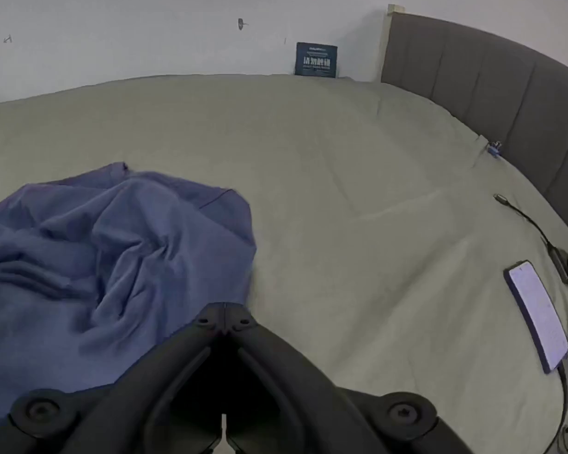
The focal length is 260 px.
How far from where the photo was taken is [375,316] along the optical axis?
235 millimetres

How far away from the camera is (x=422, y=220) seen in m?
0.332

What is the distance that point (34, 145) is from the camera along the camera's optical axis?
339 mm

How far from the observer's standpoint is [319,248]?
280 millimetres

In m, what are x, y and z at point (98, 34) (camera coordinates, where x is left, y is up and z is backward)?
(0.644, 0.690, -0.596)

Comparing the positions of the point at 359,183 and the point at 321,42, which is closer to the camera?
the point at 359,183

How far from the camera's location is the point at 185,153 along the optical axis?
372mm

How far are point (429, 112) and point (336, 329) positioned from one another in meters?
0.669

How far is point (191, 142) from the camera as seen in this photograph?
0.398 metres

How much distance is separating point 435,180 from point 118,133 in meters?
0.573

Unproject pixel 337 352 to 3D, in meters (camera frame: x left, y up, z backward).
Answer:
(-0.048, -0.106, -0.208)

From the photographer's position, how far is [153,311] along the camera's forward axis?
0.175 meters

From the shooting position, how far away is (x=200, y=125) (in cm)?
44.5

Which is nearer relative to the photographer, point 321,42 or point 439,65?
point 439,65

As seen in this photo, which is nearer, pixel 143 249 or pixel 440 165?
pixel 143 249

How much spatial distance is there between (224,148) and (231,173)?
0.072 m

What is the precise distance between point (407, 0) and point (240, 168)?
1152 millimetres

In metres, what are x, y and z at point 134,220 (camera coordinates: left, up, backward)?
(0.133, 0.003, -0.210)

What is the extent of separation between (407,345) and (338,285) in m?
0.090

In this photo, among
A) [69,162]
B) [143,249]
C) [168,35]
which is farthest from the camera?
[168,35]

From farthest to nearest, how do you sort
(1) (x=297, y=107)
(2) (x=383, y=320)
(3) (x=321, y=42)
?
1. (3) (x=321, y=42)
2. (1) (x=297, y=107)
3. (2) (x=383, y=320)

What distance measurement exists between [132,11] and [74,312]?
989mm

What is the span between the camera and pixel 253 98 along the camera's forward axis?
0.590 m
